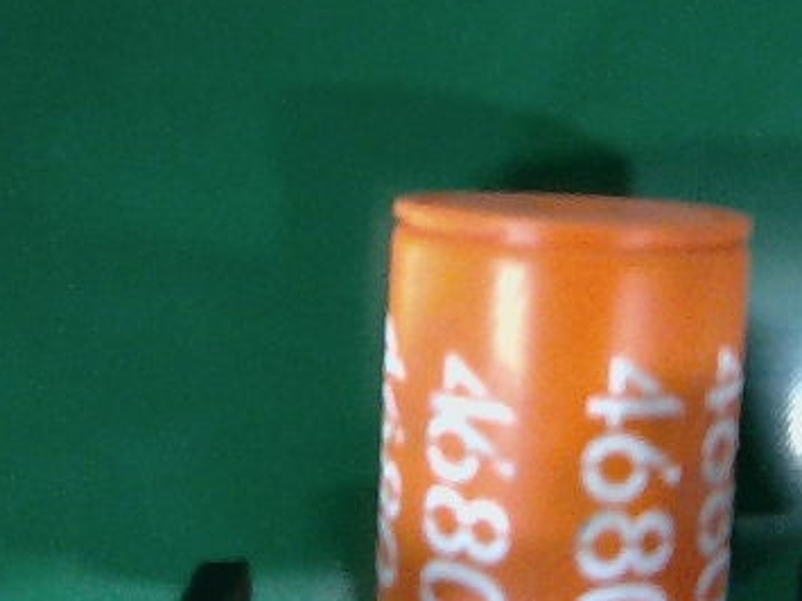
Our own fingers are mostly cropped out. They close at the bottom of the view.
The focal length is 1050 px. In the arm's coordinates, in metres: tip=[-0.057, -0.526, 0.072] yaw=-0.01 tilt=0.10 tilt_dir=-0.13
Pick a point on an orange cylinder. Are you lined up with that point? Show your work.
Orange cylinder: pixel (568, 331)
Where the gripper would land: (531, 587)
Offset right in the image ≈ -0.001 m
Offset up in the image ≈ 0.048 m
Image right, in the arm's axes = (cos(yaw), sin(yaw)) = (cos(-0.01), sin(-0.01)) = (1.000, -0.010)
Image up, in the arm's axes = (-sin(yaw), cos(yaw)) = (0.010, 1.000)
Move = offset right · image right + offset up · image up = -0.001 · (1.000, -0.010) + 0.048 · (0.010, 1.000) = (-0.001, 0.048) m
New position = tip + move = (-0.057, -0.526) + (-0.001, 0.048) = (-0.058, -0.478) m
Length of the move = √((-0.001)² + 0.048²) = 0.048 m
Lined up (within 0.02 m)? 0.048 ≥ 0.02, so no
